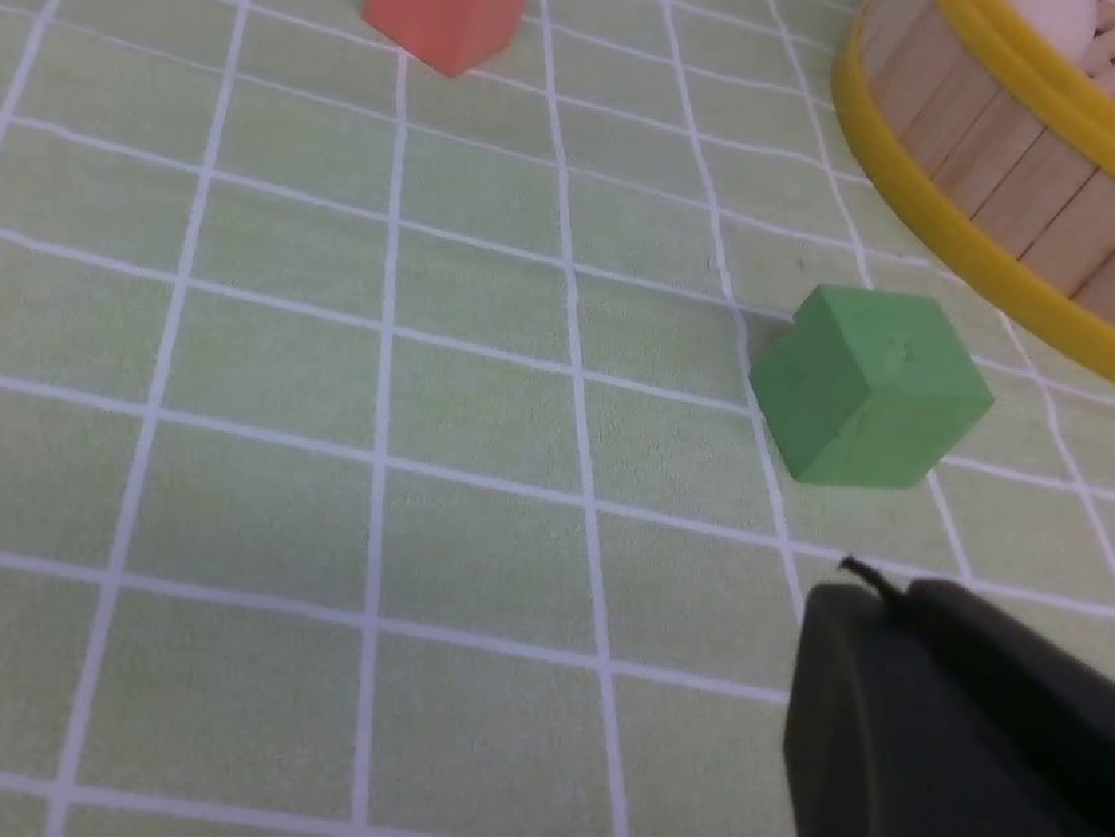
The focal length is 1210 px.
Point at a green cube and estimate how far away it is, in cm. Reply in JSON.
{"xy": [869, 383], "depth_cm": 26.7}
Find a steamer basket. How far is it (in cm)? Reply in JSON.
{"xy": [1100, 232], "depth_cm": 34.1}
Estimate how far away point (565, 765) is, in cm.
22.1
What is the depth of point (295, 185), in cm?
30.4
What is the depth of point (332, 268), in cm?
28.8
